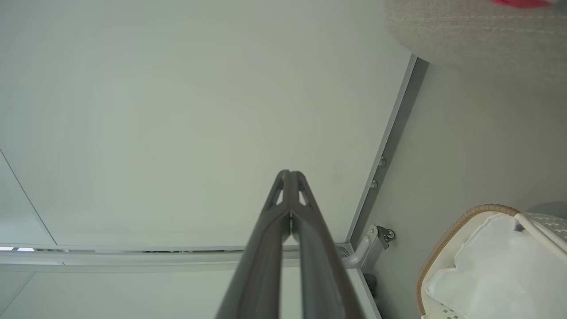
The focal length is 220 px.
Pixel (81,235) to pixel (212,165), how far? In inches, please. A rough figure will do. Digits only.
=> 22
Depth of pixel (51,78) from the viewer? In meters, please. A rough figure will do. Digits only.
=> 0.50
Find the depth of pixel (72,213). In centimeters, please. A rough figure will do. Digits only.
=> 70
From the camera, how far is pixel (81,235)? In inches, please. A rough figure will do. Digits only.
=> 30
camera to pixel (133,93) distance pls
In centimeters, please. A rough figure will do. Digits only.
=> 55
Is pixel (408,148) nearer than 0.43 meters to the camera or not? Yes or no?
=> No
